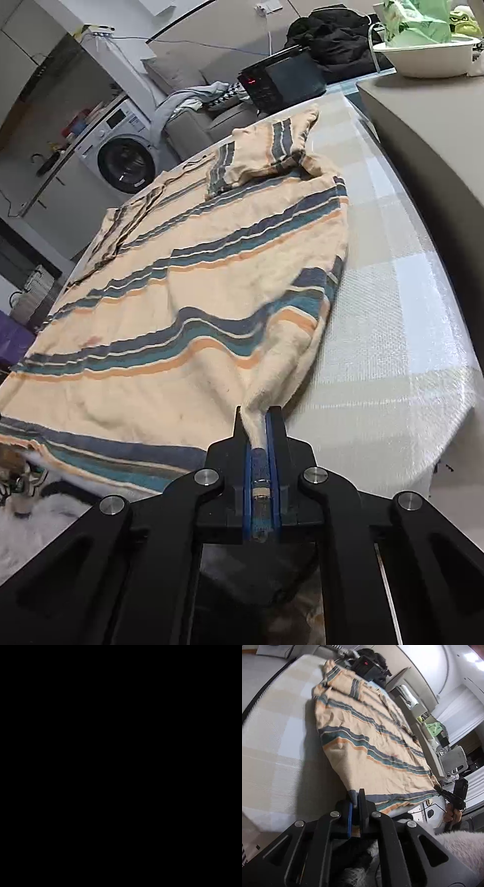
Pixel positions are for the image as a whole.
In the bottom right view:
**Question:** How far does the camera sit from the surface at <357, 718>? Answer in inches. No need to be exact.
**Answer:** 11

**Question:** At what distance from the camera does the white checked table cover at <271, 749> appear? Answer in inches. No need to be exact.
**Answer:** 5

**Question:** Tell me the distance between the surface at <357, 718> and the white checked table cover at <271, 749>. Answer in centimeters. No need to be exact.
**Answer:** 22

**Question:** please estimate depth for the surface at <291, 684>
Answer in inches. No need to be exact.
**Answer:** 8

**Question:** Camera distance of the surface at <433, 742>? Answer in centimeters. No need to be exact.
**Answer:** 69

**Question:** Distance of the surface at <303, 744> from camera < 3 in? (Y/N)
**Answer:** N

